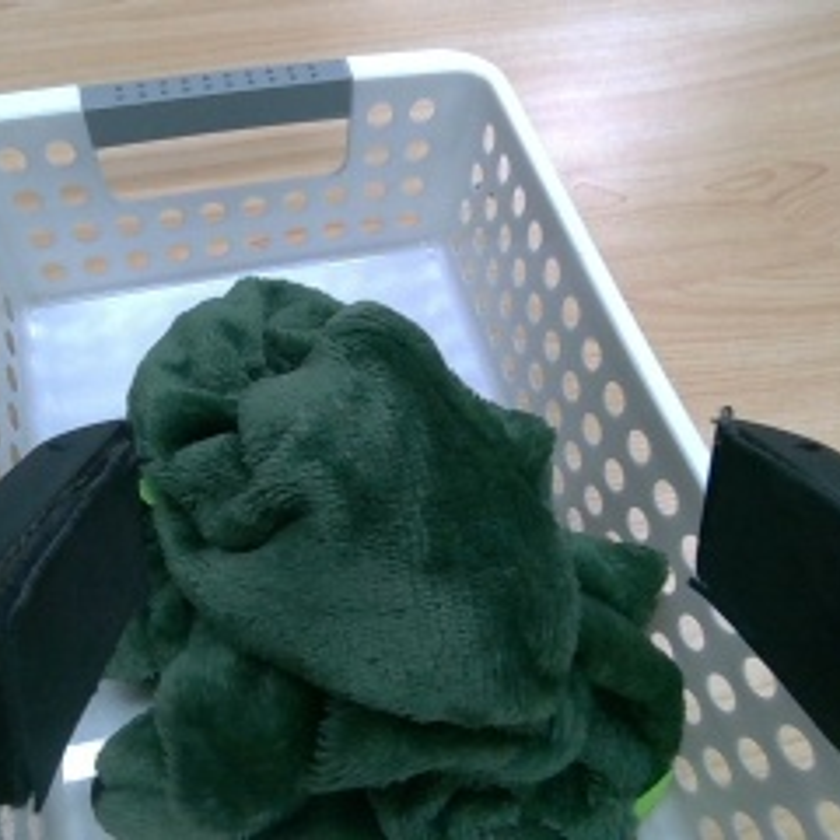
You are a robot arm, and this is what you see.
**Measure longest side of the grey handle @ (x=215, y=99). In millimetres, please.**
78 mm

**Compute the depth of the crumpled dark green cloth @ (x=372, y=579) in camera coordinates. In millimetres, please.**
135 mm

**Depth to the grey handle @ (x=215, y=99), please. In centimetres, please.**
22 cm

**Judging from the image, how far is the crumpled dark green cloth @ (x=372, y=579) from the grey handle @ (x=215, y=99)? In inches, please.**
6 in

